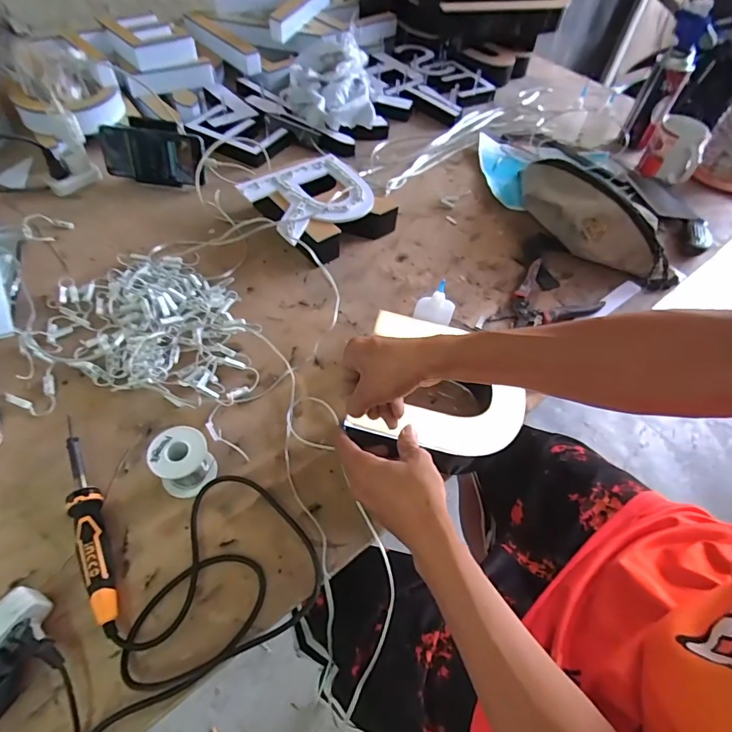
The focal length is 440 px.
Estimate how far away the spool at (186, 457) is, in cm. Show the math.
Edge pixels: (159, 433), (202, 487)
True size across the line of sight ≈ 7.1 cm
Apparent size = √((202 − 159)² + (487 − 433)²) = 69 px
Distance from the camera = focal length × true size ÷ apparent size = 440 × 7.1 ÷ 69 = 45.3 cm
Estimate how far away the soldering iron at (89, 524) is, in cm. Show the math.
Edge pixels: (69, 419), (101, 627)
True size across the line of sight ≈ 20.3 cm
Apparent size = √((101 − 69)² + (627 − 419)²) = 210 px
Distance from the camera = focal length × true size ÷ apparent size = 440 × 20.3 ÷ 210 = 42.5 cm
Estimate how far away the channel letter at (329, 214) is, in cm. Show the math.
Edge pixels: (237, 186), (396, 223)
True size across the line of sight ≈ 26.0 cm
Apparent size = √((396 − 237)² + (223 − 186)²) = 163 px
Distance from the camera = focal length × true size ÷ apparent size = 440 × 26.0 ÷ 163 = 70.2 cm
